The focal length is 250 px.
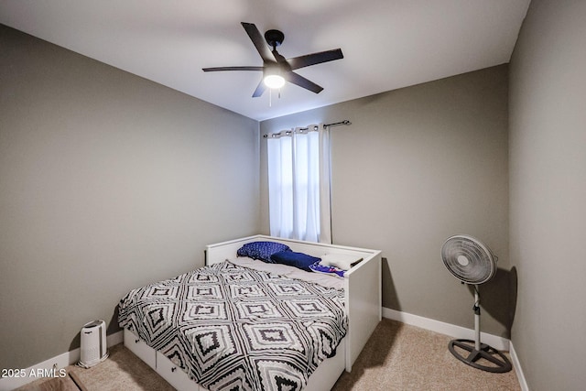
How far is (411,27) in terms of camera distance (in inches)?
69.1

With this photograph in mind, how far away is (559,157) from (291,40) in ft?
5.87

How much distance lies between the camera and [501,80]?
7.31 ft

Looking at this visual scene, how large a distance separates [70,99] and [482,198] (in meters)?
3.74

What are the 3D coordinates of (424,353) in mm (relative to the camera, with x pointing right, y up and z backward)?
(1147, -1383, -2148)

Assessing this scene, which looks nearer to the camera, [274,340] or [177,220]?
[274,340]

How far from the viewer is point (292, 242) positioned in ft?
11.1

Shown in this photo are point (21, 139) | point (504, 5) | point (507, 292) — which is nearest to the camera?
point (504, 5)

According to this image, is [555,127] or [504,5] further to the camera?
[504,5]

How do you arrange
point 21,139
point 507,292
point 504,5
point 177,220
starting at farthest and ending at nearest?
point 177,220
point 507,292
point 21,139
point 504,5

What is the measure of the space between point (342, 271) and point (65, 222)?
2.55 metres

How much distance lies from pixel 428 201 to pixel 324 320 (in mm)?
1682

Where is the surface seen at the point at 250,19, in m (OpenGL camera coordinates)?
(-0.29, 1.21, -1.70)

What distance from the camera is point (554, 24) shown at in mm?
1180

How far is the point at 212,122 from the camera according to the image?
3.21 meters

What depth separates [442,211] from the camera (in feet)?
8.20

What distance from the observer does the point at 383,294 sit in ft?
9.30

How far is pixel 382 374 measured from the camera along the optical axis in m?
1.90

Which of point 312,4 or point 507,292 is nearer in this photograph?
point 312,4

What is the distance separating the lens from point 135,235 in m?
2.45

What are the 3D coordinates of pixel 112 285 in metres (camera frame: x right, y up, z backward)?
(-1.67, -0.83, -2.28)

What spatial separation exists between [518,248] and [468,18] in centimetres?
171

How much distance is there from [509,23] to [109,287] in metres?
3.83
